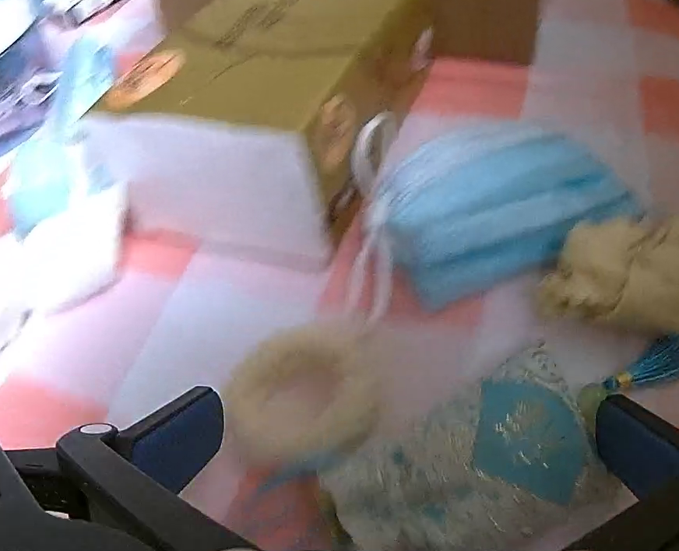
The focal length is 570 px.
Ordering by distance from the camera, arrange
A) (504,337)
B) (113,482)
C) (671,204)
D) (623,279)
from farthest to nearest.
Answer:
(671,204) → (504,337) → (623,279) → (113,482)

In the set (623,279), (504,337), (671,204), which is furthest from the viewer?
(671,204)

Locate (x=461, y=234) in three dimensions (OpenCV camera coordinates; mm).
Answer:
(36, -12, 170)

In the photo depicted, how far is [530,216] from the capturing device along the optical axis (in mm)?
172

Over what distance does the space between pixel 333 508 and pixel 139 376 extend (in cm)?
8.5

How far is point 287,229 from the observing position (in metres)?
0.194

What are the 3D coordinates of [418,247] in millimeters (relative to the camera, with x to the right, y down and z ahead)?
(24, -8, 173)

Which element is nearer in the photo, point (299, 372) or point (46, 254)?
point (299, 372)

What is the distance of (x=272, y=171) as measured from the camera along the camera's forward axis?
6.92 inches

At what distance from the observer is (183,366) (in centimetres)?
18.9

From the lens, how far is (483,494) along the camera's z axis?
0.389 ft

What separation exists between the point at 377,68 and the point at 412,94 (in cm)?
5.2

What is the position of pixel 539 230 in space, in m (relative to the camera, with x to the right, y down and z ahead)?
(0.061, -0.014, 0.171)

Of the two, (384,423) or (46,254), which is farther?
(46,254)

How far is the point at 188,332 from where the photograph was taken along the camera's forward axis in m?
0.198

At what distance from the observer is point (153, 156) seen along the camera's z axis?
19.2 cm

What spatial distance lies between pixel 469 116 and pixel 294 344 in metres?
0.136

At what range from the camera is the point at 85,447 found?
0.086 meters

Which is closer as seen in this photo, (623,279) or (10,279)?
(623,279)

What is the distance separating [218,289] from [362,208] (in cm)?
6.1

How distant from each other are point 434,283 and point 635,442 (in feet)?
0.280

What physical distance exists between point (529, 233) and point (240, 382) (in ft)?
0.325

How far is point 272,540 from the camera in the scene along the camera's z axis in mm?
145
